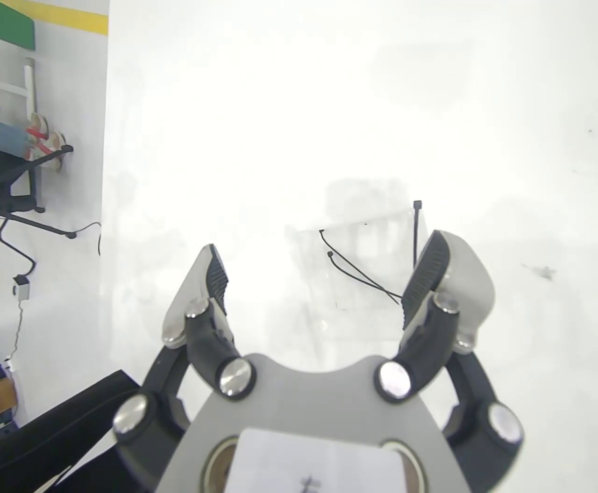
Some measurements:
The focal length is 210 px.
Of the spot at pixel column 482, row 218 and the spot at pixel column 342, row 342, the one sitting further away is the spot at pixel column 342, row 342.
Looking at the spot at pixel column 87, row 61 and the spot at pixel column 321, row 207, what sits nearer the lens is the spot at pixel column 321, row 207.
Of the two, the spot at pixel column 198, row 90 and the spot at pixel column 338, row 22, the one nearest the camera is the spot at pixel column 338, row 22.
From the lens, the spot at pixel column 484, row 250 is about 157mm away.
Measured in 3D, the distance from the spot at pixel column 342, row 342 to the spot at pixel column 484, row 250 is 149mm.
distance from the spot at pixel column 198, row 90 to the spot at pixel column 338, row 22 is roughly 161mm
